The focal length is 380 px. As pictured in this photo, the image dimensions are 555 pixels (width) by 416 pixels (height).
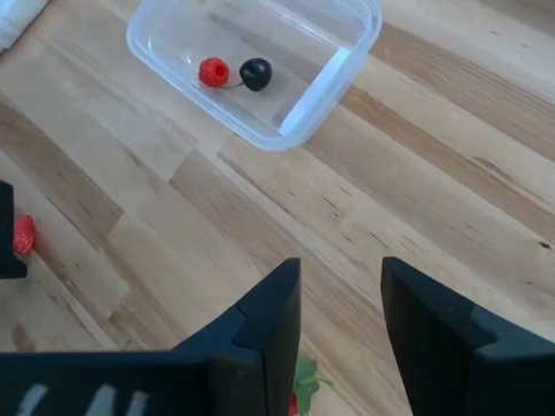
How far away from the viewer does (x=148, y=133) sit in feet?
1.134

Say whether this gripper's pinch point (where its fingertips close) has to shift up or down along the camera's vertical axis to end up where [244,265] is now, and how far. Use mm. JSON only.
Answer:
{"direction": "down", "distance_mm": 25}

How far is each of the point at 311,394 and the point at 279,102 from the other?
22.1 centimetres

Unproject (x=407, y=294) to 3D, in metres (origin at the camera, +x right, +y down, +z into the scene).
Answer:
(0.029, 0.019, 0.082)

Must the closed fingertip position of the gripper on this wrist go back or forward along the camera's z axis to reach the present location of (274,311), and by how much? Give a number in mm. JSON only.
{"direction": "back", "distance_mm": 36}

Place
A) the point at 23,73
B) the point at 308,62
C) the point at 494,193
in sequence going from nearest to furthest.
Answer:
the point at 494,193 → the point at 308,62 → the point at 23,73

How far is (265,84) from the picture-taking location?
11.80 inches

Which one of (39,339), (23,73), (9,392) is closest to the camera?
(9,392)

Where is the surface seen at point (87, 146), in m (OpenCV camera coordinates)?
(-0.178, -0.058, 0.368)

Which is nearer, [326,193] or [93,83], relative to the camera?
[326,193]

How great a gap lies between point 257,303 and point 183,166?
0.268 m

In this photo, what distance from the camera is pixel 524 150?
235 millimetres

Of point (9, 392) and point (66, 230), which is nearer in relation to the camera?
point (9, 392)

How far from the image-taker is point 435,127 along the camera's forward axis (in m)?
0.258

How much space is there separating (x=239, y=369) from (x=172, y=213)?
0.289m

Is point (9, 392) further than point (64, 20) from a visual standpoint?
No

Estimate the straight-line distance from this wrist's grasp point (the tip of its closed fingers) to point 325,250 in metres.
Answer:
0.164

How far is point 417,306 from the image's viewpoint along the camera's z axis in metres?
0.076

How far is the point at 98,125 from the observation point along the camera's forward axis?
0.367 m

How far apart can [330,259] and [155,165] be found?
17.6cm

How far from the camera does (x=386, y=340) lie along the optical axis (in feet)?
0.805

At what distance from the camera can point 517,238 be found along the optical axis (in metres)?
0.227

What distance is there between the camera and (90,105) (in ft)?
1.231

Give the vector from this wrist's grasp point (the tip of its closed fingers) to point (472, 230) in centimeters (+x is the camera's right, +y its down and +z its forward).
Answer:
(10.9, -0.4, 13.0)

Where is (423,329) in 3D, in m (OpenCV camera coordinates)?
(0.030, 0.025, 0.074)

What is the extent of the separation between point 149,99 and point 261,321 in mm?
328
